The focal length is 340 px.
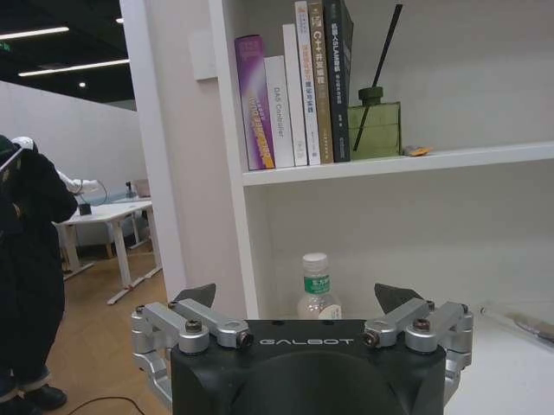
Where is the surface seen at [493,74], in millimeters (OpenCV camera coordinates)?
(414, -264, 649)

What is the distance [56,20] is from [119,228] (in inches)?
172.78

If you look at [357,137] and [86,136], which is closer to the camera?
[357,137]

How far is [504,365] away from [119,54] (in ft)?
21.303

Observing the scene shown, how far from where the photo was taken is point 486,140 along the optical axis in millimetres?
672

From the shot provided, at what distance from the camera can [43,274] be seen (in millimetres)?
1541

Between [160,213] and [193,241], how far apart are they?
9.7cm

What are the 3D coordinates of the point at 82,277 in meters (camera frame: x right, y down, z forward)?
(-2.083, 0.697, 3.609)

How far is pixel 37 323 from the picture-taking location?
151.8 centimetres

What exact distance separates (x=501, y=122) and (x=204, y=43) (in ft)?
2.010

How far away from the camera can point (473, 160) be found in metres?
0.458

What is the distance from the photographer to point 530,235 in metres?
0.697

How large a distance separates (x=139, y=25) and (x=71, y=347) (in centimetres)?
225.0

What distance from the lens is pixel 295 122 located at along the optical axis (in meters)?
0.519

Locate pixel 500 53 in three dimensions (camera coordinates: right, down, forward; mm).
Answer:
(422, -301, 640)

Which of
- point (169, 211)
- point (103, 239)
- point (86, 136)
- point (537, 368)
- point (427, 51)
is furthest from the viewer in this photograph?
point (86, 136)

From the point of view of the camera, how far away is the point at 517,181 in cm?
68.0

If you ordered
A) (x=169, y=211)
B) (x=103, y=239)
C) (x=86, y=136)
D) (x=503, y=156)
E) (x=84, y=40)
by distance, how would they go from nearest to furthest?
(x=503, y=156) → (x=169, y=211) → (x=103, y=239) → (x=86, y=136) → (x=84, y=40)

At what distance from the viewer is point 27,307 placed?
4.868 ft

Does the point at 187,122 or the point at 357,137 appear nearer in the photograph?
the point at 357,137

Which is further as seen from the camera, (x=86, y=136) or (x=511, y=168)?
(x=86, y=136)

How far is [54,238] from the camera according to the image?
167.8 cm

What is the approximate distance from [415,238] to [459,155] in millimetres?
295
